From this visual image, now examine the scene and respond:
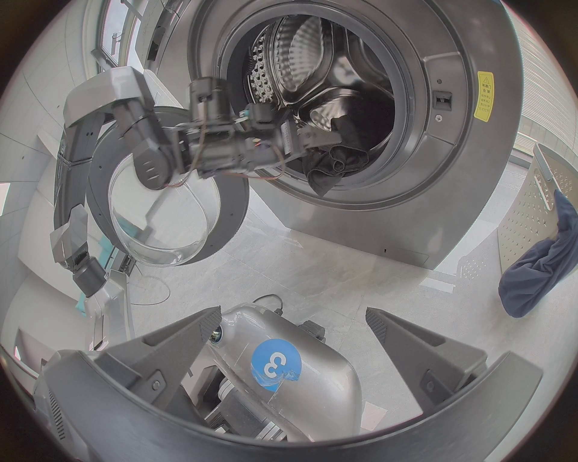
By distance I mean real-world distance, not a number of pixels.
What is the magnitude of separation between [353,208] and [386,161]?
150 millimetres

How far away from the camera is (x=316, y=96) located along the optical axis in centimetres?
39.4

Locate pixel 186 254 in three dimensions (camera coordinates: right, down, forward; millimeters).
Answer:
(-286, 66, 387)

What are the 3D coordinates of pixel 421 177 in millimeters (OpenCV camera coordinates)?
(195, -78, 179)

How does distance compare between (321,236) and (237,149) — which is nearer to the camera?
(237,149)

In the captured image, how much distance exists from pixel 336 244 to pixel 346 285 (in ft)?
0.535

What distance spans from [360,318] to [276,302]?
30.3 centimetres

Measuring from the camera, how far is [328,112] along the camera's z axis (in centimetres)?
43.5

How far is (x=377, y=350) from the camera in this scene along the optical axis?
12.89 inches

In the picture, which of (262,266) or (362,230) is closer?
(362,230)

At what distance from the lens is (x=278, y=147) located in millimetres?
196

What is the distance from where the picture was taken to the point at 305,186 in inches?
14.85

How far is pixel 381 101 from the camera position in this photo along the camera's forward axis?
0.310m

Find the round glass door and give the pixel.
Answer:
(163,235)

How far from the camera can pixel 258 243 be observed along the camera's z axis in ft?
2.484

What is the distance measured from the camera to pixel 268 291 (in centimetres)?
59.8

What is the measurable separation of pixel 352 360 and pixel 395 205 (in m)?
0.425

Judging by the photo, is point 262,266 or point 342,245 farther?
point 262,266
